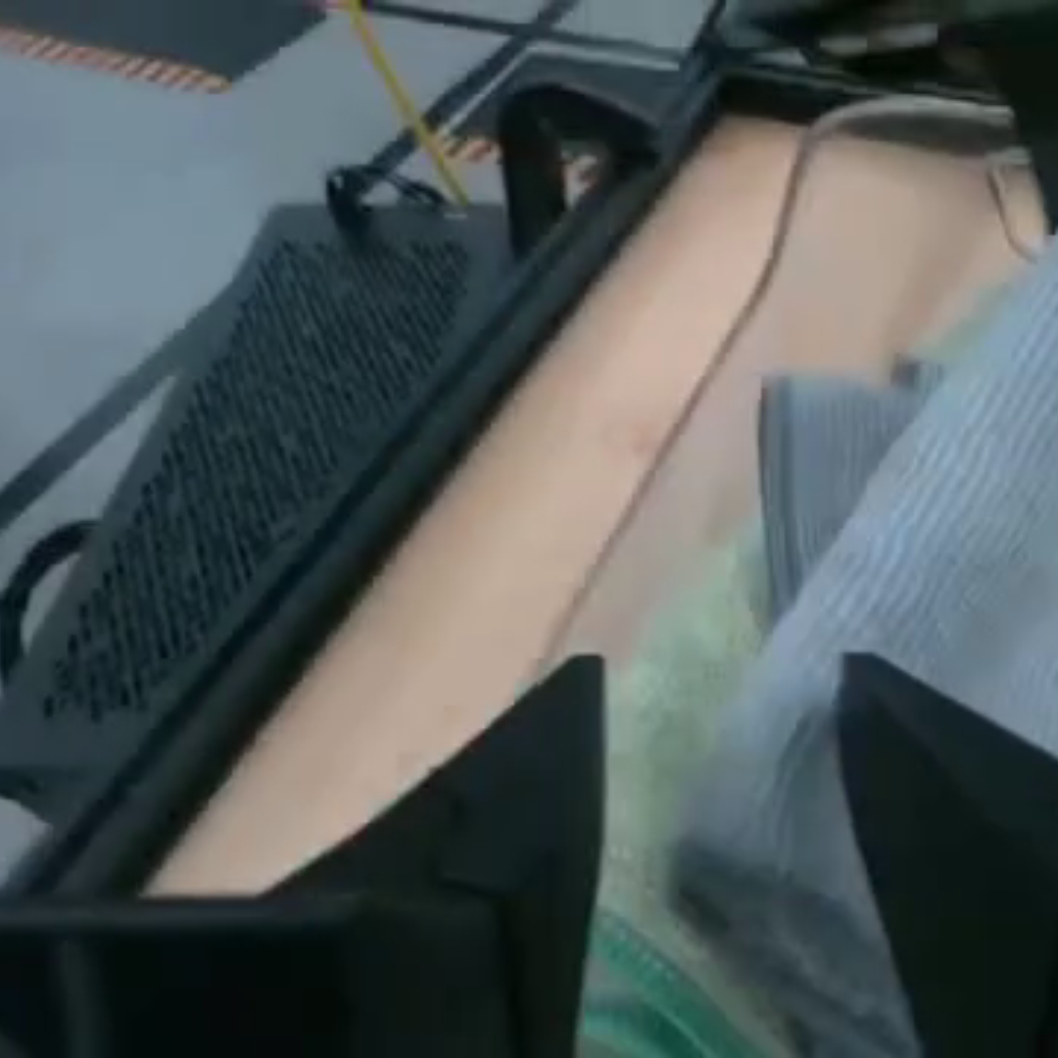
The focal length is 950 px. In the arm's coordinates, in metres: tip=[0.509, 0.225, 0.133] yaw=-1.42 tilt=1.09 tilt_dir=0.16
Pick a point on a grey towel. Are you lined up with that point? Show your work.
Grey towel: pixel (1033, 562)
Spot straight below the gripper: (725, 730)
Offset right in the image ≈ 0.047 m
Offset up in the image ≈ 0.030 m
Image right, in the arm's axes = (cos(yaw), sin(yaw)) = (cos(-1.42), sin(-1.42)) = (0.150, -0.989)
Image up, in the arm's axes = (-sin(yaw), cos(yaw)) = (0.989, 0.150)
Move = offset right · image right + offset up · image up = 0.047 · (0.150, -0.989) + 0.030 · (0.989, 0.150) = (0.037, -0.042) m
Goal = tip + move = (0.509, 0.225) + (0.037, -0.042) = (0.546, 0.183) m
Distance to move = √(0.037² + (-0.042)²) = 0.056 m
Lined up (within 0.02 m)? 0.056 ≥ 0.02, so no
